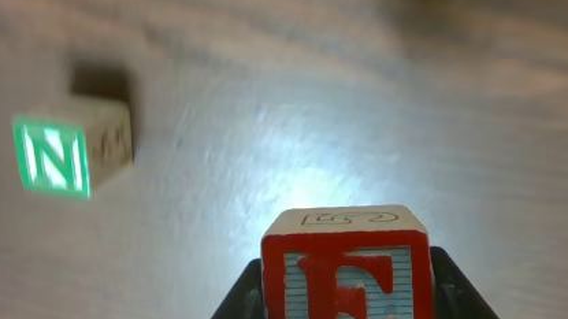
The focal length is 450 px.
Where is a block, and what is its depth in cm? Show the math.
Pixel: (345, 255)
Edges: (265, 297), (433, 289)
Size in pixels = √((433 - 265)² + (297 - 289)²) = 168 px
Real size ≈ 2.9 cm
Depth = focal length × real size / size in pixels = 450 × 2.9 / 168 = 7.8 cm
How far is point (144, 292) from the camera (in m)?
0.23
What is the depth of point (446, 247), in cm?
19.2
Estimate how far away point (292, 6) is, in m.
0.17
